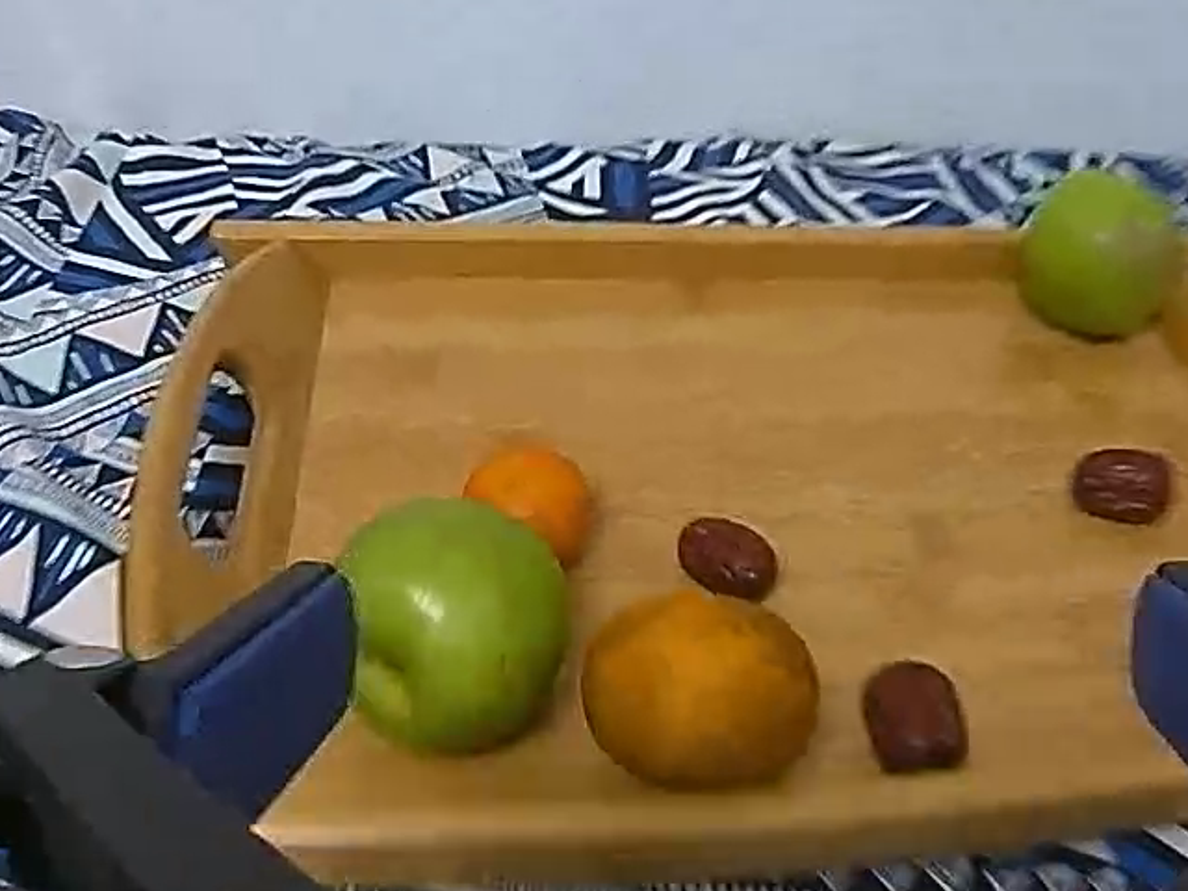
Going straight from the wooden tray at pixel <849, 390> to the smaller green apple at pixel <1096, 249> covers 9.9 centimetres.
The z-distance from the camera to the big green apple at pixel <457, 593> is 28.4 centimetres.
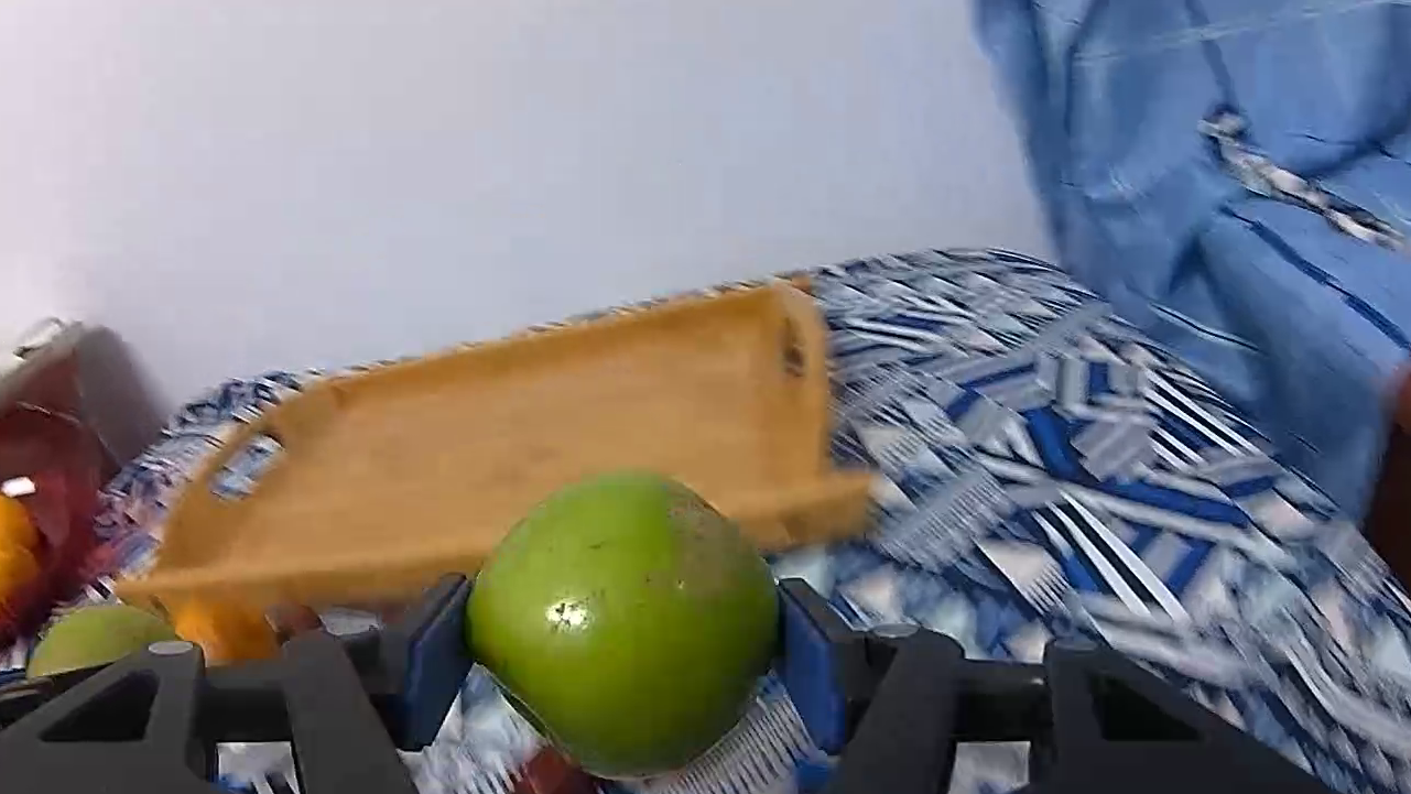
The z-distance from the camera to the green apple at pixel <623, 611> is 11.2 centimetres.
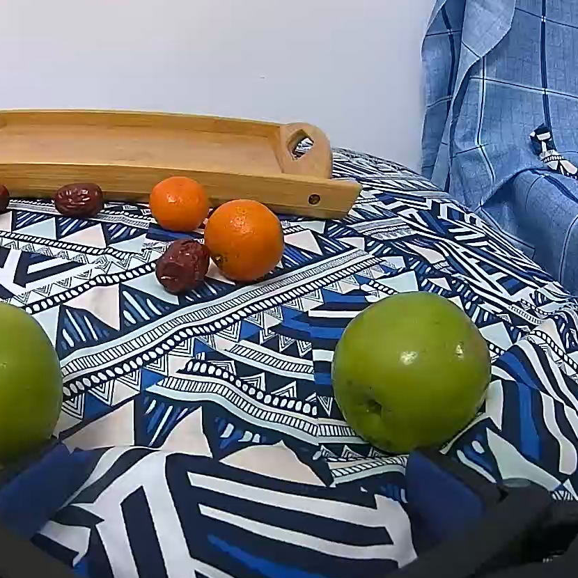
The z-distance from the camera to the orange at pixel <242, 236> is 24.4 centimetres.
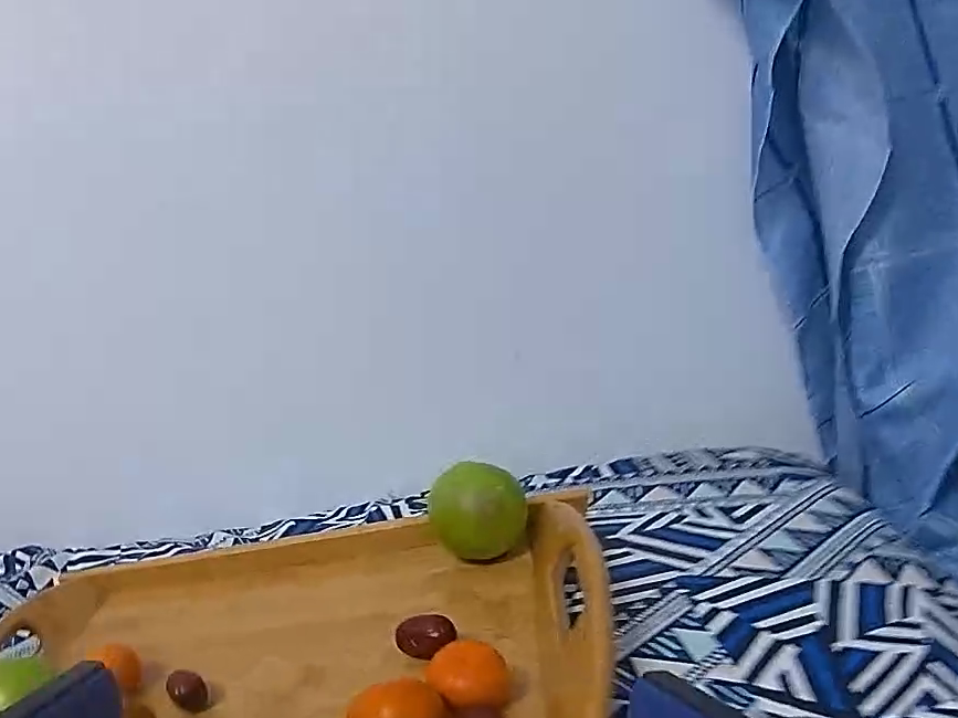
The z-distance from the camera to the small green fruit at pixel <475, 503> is 46.7 centimetres.
